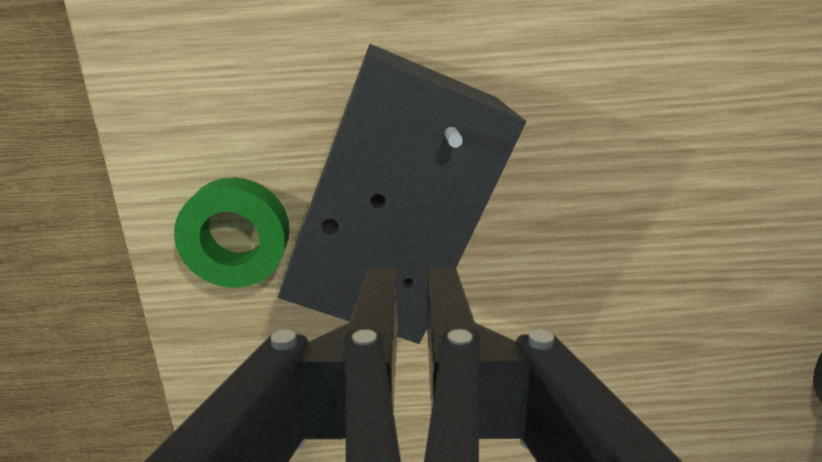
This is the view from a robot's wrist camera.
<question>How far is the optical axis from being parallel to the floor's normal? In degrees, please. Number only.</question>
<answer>22</answer>
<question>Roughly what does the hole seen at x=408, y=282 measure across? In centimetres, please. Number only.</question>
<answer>0.5</answer>
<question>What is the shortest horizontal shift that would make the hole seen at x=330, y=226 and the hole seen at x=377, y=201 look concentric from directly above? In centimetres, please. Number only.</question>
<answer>2.5</answer>
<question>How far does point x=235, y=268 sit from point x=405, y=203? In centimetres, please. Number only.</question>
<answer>11.7</answer>
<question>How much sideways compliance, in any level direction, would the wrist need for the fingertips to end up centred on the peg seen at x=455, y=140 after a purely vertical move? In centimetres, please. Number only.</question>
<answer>2.9</answer>
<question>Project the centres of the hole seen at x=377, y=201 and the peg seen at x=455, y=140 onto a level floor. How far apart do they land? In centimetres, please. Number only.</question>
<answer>4.4</answer>
